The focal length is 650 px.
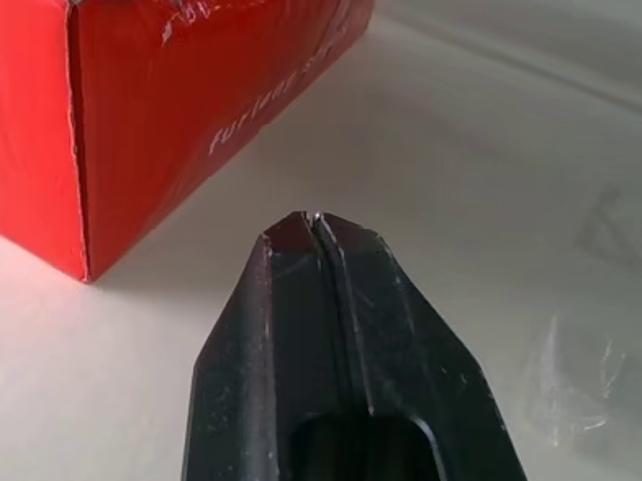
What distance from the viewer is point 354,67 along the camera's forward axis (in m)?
0.261

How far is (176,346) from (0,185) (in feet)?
0.196

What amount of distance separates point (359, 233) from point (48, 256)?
111 mm

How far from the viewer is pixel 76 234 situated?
151mm

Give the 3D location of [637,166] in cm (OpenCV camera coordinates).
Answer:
(11.5, -2.7, 24.4)

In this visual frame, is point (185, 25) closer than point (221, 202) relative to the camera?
Yes

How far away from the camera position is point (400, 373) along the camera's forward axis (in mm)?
64

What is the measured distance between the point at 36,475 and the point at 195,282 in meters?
0.061

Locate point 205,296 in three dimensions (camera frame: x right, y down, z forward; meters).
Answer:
(-0.030, 0.015, 0.168)

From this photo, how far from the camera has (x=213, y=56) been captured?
0.162 meters

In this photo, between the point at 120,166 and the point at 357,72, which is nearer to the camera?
the point at 120,166

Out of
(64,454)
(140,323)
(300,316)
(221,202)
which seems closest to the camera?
(300,316)

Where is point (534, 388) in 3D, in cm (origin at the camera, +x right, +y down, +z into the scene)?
(5.3, 3.7, 16.7)

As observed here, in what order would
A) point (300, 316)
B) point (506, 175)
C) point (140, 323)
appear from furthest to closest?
1. point (506, 175)
2. point (140, 323)
3. point (300, 316)

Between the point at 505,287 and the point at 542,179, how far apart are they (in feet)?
0.188

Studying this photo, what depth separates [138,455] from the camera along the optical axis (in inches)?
5.36

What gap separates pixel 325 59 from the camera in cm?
24.6

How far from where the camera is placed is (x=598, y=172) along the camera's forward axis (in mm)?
238

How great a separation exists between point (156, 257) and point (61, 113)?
0.189ft

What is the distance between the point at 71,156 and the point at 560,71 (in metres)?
0.225

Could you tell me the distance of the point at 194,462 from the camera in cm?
6.1

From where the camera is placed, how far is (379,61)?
0.268m

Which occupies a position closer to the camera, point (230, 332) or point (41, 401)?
point (230, 332)
